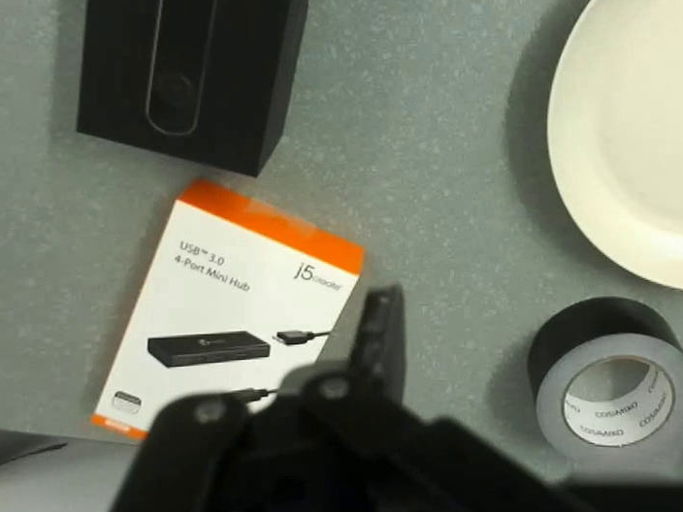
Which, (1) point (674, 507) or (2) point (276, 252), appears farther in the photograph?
(2) point (276, 252)

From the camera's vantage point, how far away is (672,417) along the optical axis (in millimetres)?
494

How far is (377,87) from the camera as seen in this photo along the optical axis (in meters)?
0.465

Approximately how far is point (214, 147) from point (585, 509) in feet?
1.205

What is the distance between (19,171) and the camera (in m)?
0.522

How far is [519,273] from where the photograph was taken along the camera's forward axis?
0.514 metres

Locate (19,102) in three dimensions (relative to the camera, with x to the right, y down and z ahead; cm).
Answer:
(-20.6, -10.1, 49.9)

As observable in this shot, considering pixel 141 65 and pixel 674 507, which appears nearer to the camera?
pixel 674 507

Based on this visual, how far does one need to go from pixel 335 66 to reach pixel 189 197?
0.418ft

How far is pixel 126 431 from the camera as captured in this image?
0.558m

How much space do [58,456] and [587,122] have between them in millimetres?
644

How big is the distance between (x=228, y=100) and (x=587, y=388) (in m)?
0.353

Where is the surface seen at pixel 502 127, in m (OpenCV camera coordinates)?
(0.108, -0.087, 0.467)

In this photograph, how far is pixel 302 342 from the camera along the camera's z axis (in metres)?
0.508

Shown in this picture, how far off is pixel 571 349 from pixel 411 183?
160 millimetres

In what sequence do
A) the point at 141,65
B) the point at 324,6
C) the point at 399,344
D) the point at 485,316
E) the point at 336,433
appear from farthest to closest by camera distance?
the point at 485,316, the point at 324,6, the point at 141,65, the point at 399,344, the point at 336,433

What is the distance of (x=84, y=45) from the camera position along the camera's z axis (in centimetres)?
40.4

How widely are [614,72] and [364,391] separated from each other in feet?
1.267

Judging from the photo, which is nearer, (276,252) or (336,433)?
(336,433)

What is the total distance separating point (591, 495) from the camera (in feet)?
0.298

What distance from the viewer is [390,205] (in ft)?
1.648

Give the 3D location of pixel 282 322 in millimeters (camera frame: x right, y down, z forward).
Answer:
(-39, 45, 503)

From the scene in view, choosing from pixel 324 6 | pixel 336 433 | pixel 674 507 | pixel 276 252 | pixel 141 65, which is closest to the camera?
pixel 674 507
